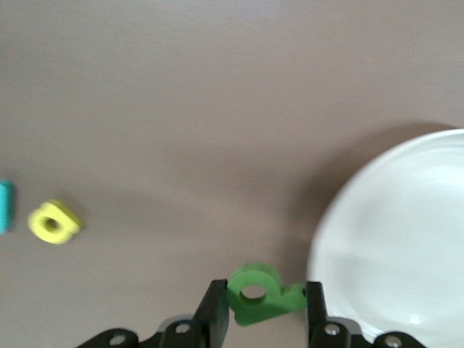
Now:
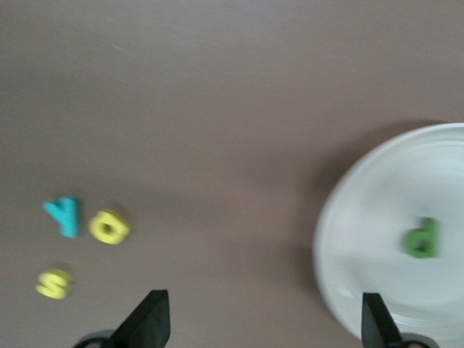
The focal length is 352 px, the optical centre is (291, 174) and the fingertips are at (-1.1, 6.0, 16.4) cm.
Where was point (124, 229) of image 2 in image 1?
[72, 226]
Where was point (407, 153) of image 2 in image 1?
[413, 159]
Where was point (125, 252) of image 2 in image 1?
[71, 254]
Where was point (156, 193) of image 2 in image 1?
[117, 185]
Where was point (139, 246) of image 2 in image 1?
[89, 249]
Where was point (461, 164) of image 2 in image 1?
out of view
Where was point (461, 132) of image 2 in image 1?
out of view
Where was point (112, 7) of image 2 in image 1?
out of view
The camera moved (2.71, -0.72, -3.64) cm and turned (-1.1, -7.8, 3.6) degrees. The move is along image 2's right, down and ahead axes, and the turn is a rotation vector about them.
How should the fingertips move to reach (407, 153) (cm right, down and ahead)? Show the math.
Same point in image 1: (413, 159)
Lens distortion: small
With the camera's turn undone = (413, 159) rotated by (1.1, 7.8, -3.6) degrees = (468, 141)
Parallax in x = 468 - 407 = 61 px
Pixels from centre = 468 - 291 = 177 px
Depth = (focal length × move right - pixels from centre × move ahead) / parallax = (352 × 2.71 - 177 × (-3.64)) / 61 = (953.92 - (-644.28)) / 61 = 1598.2 / 61 = 26.2 cm
Right of the camera = (x - centre x) × depth / focal length = (407 - 291) × 26.2 / 352 = 8.6 cm
Down from the camera = (y - centre y) × depth / focal length = (153 - 174) × 26.2 / 352 = -1.6 cm
From the fingertips = (right, down, depth) - fingertips = (8.6, -1.6, 26.2) - (-1.1, 6.0, 16.4) = (9.7, -7.6, 9.8) cm
Would the fingertips close on that exact spot? no
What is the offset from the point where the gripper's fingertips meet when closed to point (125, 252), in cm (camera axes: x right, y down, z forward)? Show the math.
Same point in image 1: (71, 254)
Lens distortion: small
With the camera's turn undone = (71, 254) rotated by (1.1, 7.8, -3.6) degrees = (138, 253)
Parallax in x = 138 - 125 = 13 px
Pixels from centre = 138 - 291 = -153 px
Depth = (focal length × move right - pixels from centre × move ahead) / parallax = (352 × 2.71 - (-153) × (-3.64)) / 13 = (953.92 - 556.92) / 13 = 397 / 13 = 30.5 cm
Right of the camera = (x - centre x) × depth / focal length = (125 - 291) × 30.5 / 352 = -14.4 cm
Down from the camera = (y - centre y) × depth / focal length = (252 - 174) × 30.5 / 352 = 6.8 cm
From the fingertips = (right, down, depth) - fingertips = (-14.4, 6.8, 30.5) - (-1.1, 6.0, 16.4) = (-13.3, 0.8, 14.1) cm
Would the fingertips close on that exact spot? no
